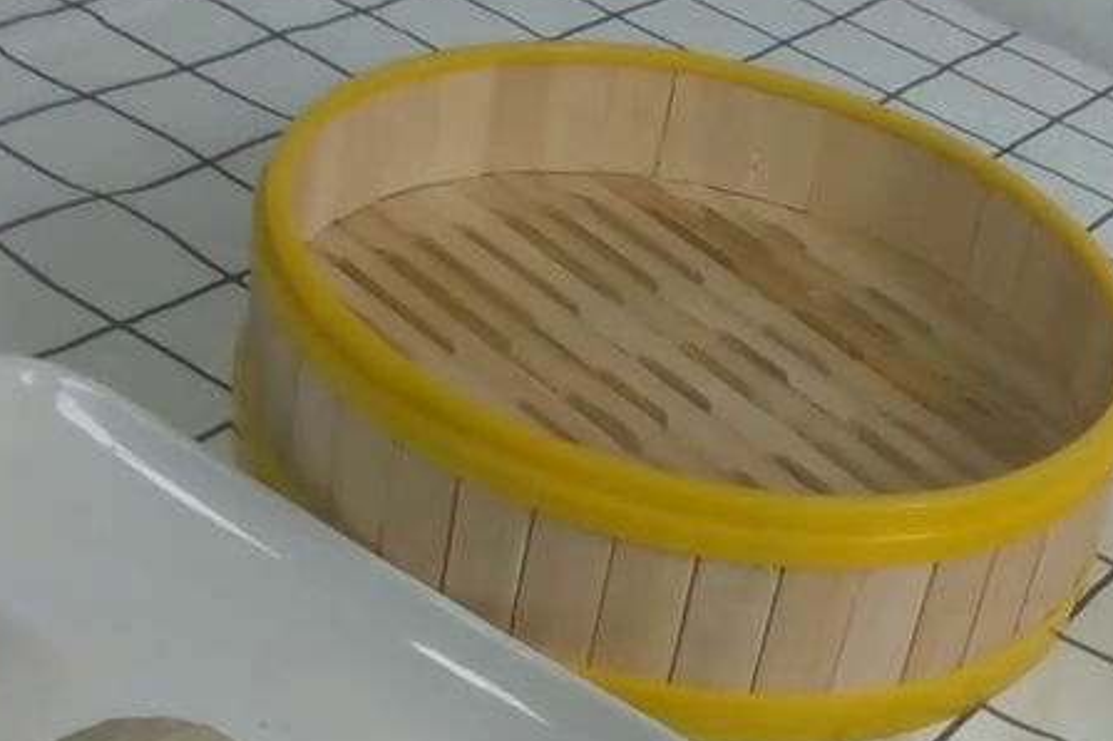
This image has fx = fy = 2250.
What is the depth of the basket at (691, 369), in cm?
55.2
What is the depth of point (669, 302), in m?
0.605
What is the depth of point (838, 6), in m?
0.864
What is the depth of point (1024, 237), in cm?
62.0
